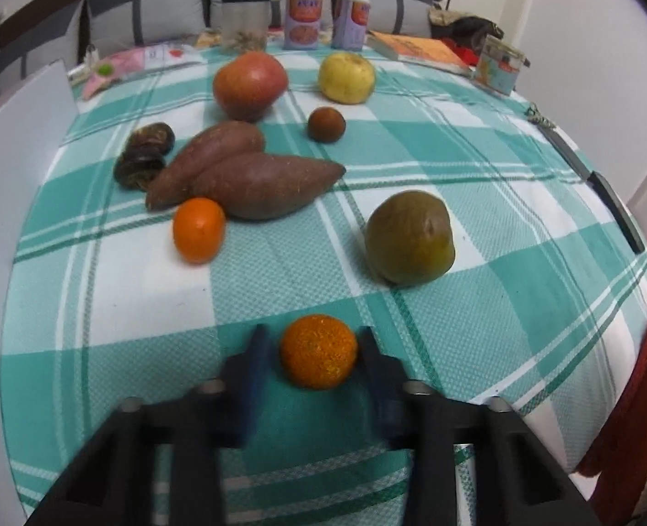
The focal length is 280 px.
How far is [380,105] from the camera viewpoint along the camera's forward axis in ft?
0.918

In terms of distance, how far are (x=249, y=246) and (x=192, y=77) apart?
1.053ft

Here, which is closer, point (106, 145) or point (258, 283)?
point (258, 283)

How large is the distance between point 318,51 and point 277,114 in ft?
0.967

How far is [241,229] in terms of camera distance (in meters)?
0.159

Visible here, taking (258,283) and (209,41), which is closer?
(258,283)

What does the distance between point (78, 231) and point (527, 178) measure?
0.422 m

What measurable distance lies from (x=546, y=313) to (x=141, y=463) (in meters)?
0.227

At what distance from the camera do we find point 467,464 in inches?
3.80

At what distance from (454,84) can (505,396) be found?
0.508 meters

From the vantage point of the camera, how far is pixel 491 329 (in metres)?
0.140

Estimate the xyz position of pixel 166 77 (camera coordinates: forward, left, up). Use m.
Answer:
(0.306, 0.230, 0.277)

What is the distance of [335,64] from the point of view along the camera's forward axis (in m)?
0.240

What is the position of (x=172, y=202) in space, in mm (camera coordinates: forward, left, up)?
(156, 94, 38)

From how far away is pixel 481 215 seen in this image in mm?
194

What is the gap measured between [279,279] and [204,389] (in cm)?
7.7

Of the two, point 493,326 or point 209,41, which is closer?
point 493,326

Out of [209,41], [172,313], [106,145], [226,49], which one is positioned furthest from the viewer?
[209,41]

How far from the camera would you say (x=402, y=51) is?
16.58 inches

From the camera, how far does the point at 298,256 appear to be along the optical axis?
0.501 feet

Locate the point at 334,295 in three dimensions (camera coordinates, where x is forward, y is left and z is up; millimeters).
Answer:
(142, -6, -16)

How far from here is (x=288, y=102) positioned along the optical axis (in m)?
0.259

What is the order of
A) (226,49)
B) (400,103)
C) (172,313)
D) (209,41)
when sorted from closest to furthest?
(172,313) < (400,103) < (226,49) < (209,41)
